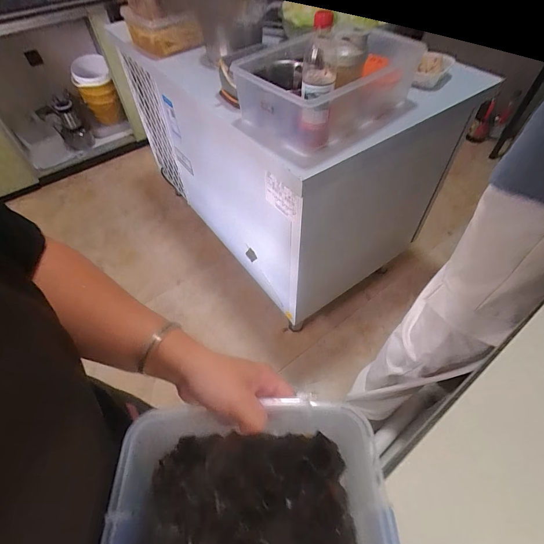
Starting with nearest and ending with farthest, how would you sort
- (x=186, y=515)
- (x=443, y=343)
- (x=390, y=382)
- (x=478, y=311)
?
(x=186, y=515)
(x=478, y=311)
(x=443, y=343)
(x=390, y=382)

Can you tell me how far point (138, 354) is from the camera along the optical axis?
0.904 feet

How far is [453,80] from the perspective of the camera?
832 mm

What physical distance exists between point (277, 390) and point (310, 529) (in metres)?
0.119

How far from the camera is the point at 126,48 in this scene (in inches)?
52.52

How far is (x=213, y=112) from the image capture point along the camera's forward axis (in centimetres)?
87.4

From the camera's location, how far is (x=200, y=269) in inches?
60.46

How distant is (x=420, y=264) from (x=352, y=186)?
827 millimetres

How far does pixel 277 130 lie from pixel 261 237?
39.5 centimetres

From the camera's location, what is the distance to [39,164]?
2057 mm

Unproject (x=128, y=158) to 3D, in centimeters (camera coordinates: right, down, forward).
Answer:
(-90.2, -71.3, 205.0)

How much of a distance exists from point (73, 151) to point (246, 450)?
237.7cm

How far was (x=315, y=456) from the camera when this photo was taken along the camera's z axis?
12.15 inches

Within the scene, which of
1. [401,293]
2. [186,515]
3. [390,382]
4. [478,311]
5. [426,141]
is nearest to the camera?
[186,515]

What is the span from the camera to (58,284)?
0.899 feet

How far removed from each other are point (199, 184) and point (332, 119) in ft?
2.385

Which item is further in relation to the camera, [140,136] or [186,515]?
[140,136]

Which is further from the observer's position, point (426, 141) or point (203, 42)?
point (203, 42)

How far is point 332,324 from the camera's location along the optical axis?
1.319 m

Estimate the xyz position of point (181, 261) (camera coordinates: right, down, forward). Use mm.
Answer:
(-441, -52, 1595)

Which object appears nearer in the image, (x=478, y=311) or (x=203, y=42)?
(x=478, y=311)

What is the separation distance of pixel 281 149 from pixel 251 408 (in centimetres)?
57.8

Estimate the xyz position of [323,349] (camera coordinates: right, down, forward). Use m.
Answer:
(0.207, 0.309, 1.302)
